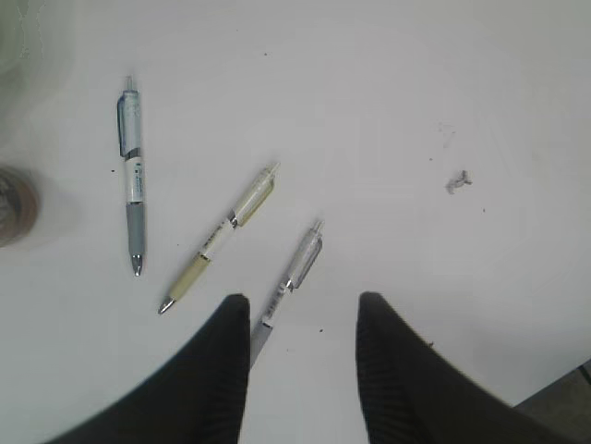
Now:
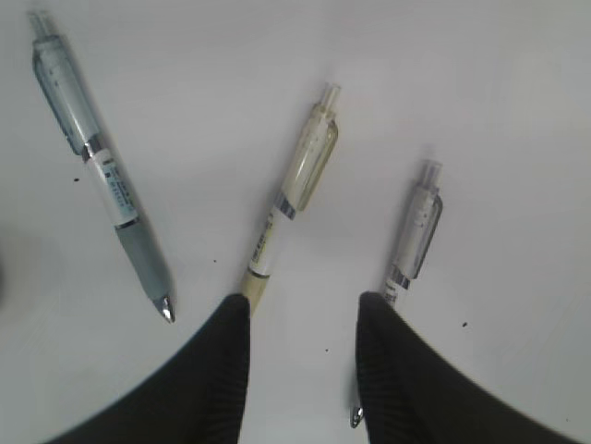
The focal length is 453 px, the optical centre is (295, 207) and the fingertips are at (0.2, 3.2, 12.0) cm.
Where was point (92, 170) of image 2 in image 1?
[128, 166]
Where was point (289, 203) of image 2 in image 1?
[235, 219]
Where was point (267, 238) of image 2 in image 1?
[216, 235]
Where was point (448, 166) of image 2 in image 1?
[327, 226]
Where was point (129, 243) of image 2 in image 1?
[131, 215]
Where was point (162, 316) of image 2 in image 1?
[133, 268]
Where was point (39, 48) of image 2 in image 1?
[126, 94]
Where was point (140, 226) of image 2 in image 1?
[141, 208]
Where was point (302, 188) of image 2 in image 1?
[245, 212]
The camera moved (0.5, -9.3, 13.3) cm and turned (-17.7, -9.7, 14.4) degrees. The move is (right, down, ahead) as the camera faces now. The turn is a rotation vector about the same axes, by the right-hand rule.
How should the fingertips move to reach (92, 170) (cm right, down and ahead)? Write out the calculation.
Same point in image 1: (128, 166)
Lens distortion: small
Corrected for the turn = (128, 166) rotated by (17.7, 9.7, -14.4) degrees = (180, 59)
Shift in y = 59 - 170 = -111 px
Pixels from centre = 59 - 207 = -148 px
Depth = (focal length * move down - pixels from centre * move ahead) / shift = (453 * (-9.3) - (-148) * 13.3) / (-111) = (-4212.9 - (-1968.4)) / (-111) = -2244.5 / (-111) = 20.2 cm
Right of the camera = (x - centre x) * depth / focal length = (92 - 295) * 20.2 / 453 = -9.1 cm
Down from the camera = (y - centre y) * depth / focal length = (170 - 207) * 20.2 / 453 = -1.6 cm
Offset = (right, down, depth) - fingertips = (-9.1, -1.6, 20.2) - (0.2, 3.2, 12.0) = (-9.3, -4.8, 8.2) cm
Between the fingers? no
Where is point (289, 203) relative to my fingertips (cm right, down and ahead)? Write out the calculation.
Same point in image 1: (235, 219)
Lens distortion: small
Corrected for the turn = (235, 219) rotated by (17.7, 9.7, -14.4) degrees = (298, 83)
Shift in y = 83 - 203 = -120 px
Pixels from centre = 83 - 207 = -124 px
Depth = (focal length * move down - pixels from centre * move ahead) / shift = (453 * (-9.3) - (-124) * 13.3) / (-120) = (-4212.9 - (-1649.2)) / (-120) = -2563.7 / (-120) = 21.4 cm
Right of the camera = (x - centre x) * depth / focal length = (289 - 295) * 21.4 / 453 = -0.3 cm
Down from the camera = (y - centre y) * depth / focal length = (203 - 207) * 21.4 / 453 = -0.2 cm
Offset = (right, down, depth) - fingertips = (-0.3, -0.2, 21.4) - (0.2, 3.2, 12.0) = (-0.5, -3.4, 9.4) cm
Between the fingers? no
